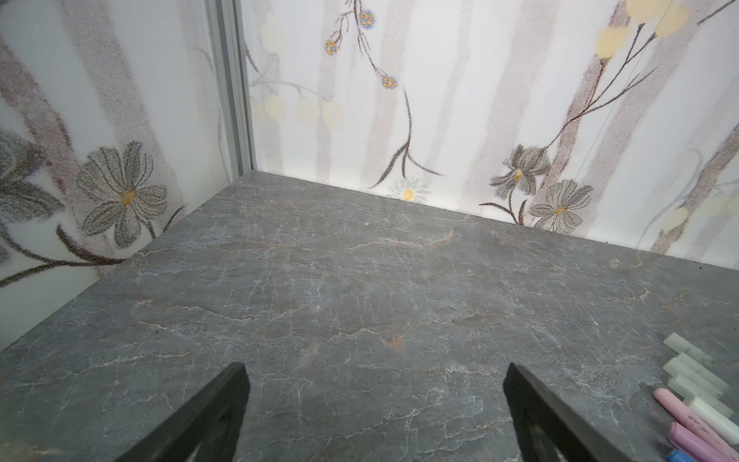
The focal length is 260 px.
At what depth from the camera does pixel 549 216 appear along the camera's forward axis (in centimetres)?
49.7

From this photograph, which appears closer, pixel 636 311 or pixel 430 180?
pixel 636 311

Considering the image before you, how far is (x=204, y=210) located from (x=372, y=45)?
0.331m

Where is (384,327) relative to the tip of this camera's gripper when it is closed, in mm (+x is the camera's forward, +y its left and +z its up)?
(155, -7, -38)

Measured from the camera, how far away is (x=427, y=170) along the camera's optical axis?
0.477 metres

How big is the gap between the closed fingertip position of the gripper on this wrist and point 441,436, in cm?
13.4

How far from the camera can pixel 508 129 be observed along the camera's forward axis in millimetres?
434

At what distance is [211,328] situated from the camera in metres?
0.221

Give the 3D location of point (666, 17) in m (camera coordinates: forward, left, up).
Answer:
(0.350, -0.393, 0.268)

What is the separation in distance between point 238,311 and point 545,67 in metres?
0.506

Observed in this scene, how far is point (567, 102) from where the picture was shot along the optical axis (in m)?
0.408

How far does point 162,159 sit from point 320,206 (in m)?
0.210

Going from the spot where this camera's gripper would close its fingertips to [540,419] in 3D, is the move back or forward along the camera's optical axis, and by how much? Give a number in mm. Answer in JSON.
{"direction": "back", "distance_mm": 20}

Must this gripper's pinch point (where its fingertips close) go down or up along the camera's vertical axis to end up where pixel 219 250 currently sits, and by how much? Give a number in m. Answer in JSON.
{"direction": "up", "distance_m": 0.027}

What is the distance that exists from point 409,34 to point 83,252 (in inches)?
18.39

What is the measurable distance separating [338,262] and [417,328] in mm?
115

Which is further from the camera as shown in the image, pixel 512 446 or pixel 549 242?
pixel 549 242

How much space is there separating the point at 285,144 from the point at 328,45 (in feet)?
0.557

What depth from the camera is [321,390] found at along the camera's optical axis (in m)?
0.196

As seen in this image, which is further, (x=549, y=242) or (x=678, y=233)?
(x=678, y=233)

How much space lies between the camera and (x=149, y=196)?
323mm

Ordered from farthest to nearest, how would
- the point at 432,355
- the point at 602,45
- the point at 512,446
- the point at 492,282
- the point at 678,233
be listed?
the point at 678,233
the point at 602,45
the point at 492,282
the point at 432,355
the point at 512,446

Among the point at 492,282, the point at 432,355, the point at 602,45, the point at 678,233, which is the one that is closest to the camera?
the point at 432,355

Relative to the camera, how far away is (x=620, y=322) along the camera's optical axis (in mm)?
306

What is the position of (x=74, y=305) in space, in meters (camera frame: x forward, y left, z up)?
(0.219, 0.257, -0.061)

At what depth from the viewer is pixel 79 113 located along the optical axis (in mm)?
243

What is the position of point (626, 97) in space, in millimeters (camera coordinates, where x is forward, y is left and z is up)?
(398, -384, 189)
